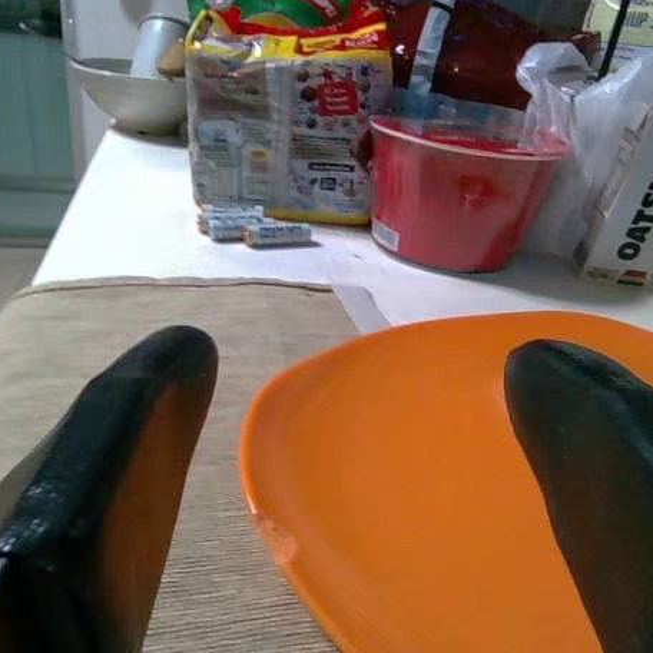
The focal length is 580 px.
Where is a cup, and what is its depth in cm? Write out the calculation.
Pixel: (158, 30)
Endpoints: (153, 76), (165, 16)
Span in pixels = √((165 − 153)² + (76 − 16)²) = 61 px
True span ≈ 6.1 cm
Depth = focal length × true span / span in pixels = 580 × 6.1 / 61 = 58.0 cm
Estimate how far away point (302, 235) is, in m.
0.401
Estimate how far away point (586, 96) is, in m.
0.350
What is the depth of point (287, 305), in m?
0.313
